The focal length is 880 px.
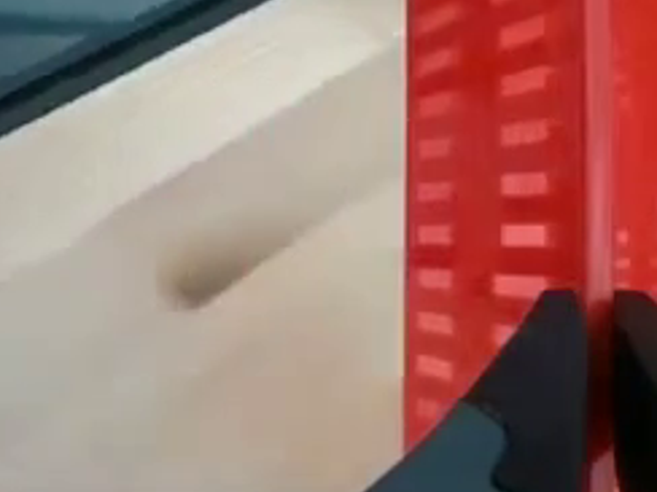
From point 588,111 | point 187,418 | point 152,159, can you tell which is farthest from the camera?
point 152,159

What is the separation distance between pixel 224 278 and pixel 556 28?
0.225 m

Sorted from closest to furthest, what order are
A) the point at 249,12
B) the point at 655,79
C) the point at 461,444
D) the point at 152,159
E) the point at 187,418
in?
the point at 461,444 → the point at 655,79 → the point at 187,418 → the point at 152,159 → the point at 249,12

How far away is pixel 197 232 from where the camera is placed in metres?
0.326

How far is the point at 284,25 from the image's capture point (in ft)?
1.191

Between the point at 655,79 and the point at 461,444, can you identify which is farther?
the point at 655,79

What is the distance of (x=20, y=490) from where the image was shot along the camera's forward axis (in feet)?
0.945

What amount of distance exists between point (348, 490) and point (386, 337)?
5.5 cm

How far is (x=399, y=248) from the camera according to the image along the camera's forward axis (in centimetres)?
33.8

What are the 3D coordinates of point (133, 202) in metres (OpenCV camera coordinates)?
(-0.066, -0.016, 0.325)

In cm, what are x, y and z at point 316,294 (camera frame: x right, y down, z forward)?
(-0.3, 1.7, 32.6)

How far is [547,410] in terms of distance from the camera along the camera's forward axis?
0.071 m

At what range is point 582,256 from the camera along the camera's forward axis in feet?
0.329

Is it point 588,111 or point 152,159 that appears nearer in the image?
point 588,111

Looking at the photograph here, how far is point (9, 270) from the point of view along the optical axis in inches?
12.18

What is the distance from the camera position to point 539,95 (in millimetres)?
112

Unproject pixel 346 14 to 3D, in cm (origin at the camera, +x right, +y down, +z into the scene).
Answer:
(0.8, -9.9, 37.1)

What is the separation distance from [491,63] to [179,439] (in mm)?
209

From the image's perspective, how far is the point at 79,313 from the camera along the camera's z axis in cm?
30.9

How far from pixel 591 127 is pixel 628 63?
89mm

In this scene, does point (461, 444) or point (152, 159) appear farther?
point (152, 159)

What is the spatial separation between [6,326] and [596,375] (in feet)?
0.813

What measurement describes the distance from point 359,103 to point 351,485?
0.486ft
